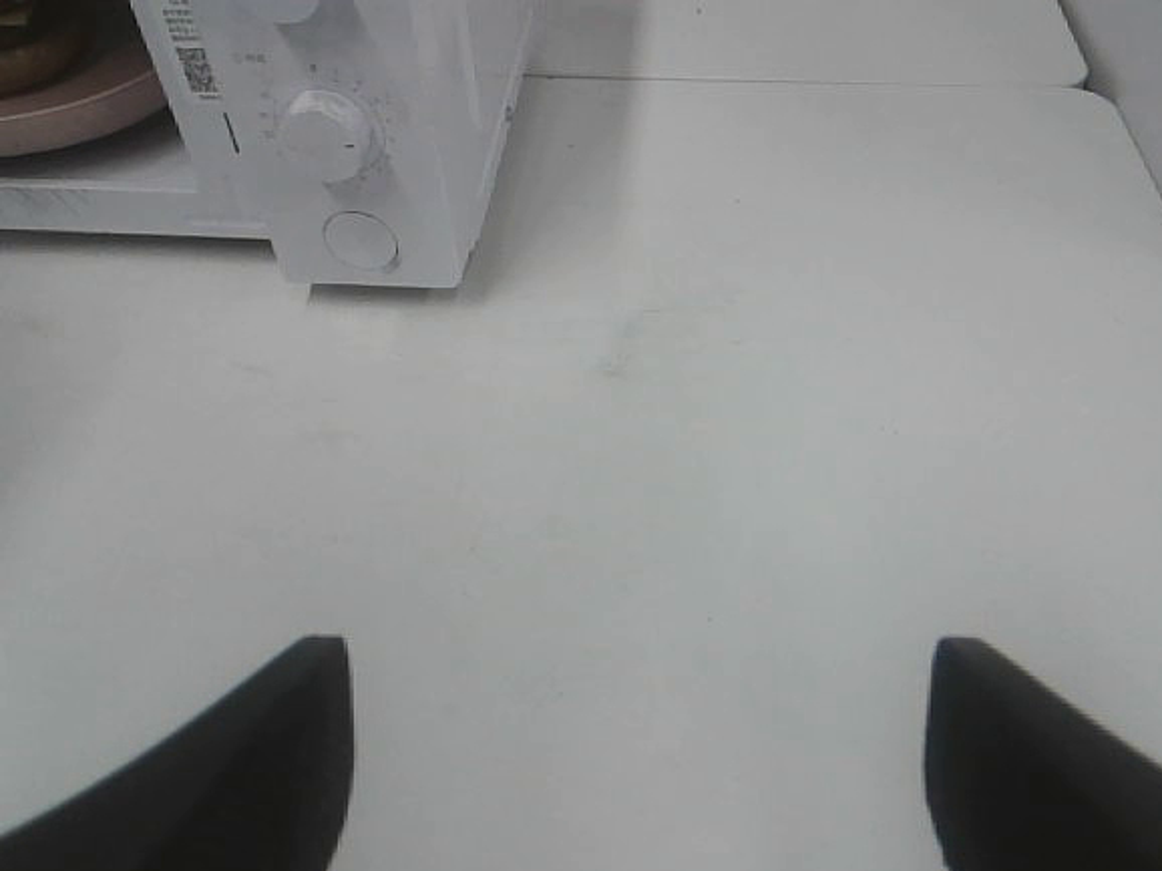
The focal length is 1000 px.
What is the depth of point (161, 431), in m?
0.477
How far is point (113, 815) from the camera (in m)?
0.077
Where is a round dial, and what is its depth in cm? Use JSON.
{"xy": [328, 135], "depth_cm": 44.1}
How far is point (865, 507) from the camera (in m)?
0.444
